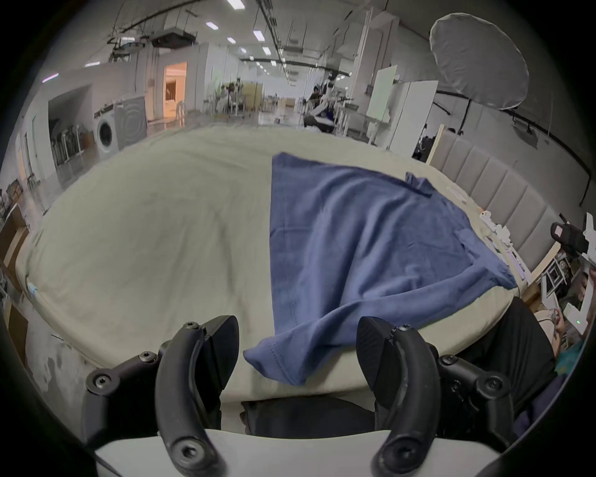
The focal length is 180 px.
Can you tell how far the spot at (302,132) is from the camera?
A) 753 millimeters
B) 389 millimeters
A
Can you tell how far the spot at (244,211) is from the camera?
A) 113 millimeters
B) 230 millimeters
B
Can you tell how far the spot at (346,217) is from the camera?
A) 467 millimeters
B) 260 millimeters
B
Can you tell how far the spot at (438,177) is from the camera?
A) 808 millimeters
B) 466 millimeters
A
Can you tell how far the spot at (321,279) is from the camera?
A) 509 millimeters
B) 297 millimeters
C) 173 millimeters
C
